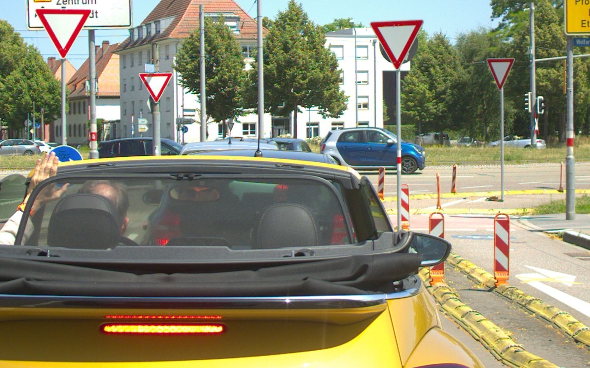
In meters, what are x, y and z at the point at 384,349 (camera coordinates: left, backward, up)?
(-0.22, -3.62, -0.41)

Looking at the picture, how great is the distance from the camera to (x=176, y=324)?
3530mm

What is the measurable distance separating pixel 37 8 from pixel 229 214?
68.3 feet

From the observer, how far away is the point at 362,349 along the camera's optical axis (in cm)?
355

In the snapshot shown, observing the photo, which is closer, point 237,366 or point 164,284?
point 237,366

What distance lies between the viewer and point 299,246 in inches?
184

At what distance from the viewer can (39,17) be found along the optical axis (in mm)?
24895

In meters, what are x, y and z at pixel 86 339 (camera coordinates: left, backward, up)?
(0.49, -3.41, -0.36)

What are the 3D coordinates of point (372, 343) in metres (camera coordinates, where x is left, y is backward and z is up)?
(-0.19, -3.61, -0.39)

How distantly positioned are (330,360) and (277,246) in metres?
1.21

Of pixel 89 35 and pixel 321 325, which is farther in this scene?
pixel 89 35

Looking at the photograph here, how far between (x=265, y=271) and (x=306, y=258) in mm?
793

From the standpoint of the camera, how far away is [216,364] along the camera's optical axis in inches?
135

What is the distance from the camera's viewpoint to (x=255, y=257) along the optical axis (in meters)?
4.62

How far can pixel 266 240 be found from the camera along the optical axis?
4.62 metres

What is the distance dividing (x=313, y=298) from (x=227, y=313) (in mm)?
221

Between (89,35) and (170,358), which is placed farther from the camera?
(89,35)

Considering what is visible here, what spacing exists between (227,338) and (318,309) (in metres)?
0.29

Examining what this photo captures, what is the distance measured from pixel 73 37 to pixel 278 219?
1701 cm

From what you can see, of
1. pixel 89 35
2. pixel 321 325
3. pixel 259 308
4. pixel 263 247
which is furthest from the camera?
pixel 89 35

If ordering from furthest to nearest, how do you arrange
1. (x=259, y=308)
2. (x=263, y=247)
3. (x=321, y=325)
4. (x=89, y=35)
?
(x=89, y=35), (x=263, y=247), (x=259, y=308), (x=321, y=325)

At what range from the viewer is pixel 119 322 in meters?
3.51

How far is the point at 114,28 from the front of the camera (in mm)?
25456
